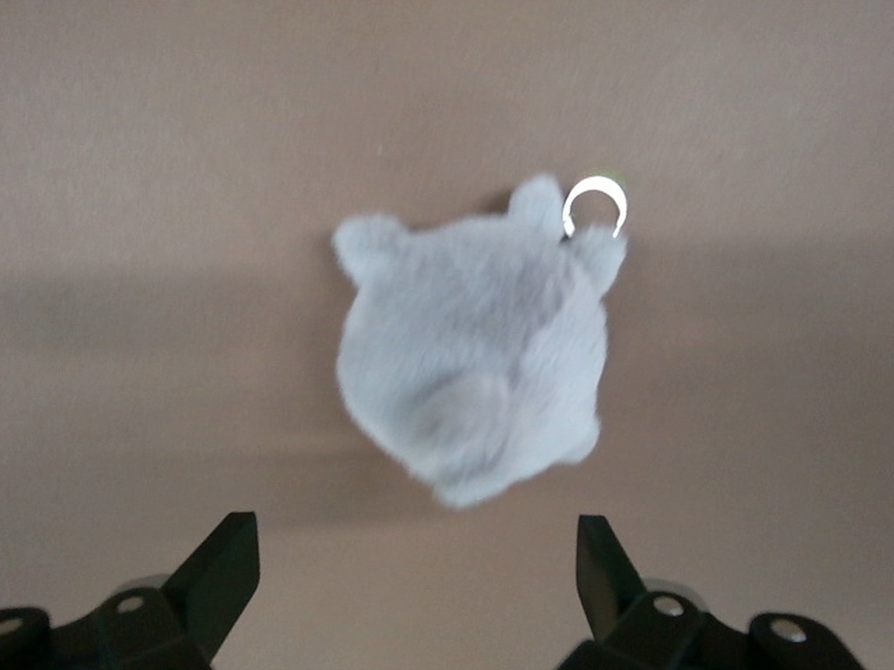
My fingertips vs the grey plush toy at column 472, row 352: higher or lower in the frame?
lower
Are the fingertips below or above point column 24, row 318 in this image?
below
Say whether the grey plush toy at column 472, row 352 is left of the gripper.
no
